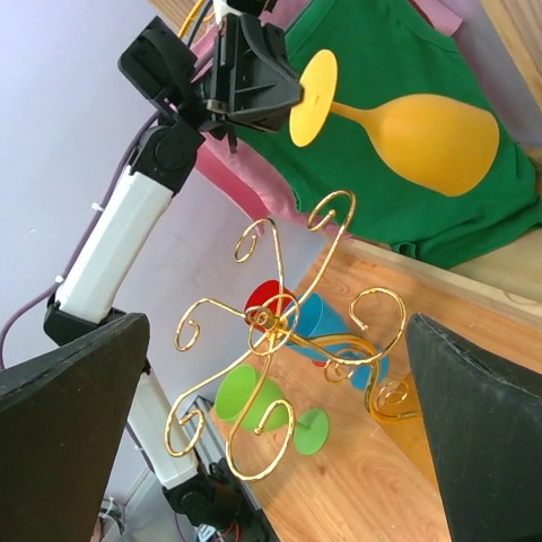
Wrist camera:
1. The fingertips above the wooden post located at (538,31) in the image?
no
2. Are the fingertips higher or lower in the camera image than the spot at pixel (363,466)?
higher
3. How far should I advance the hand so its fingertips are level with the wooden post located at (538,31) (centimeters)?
24 cm
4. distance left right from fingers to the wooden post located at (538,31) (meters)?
0.18 m right
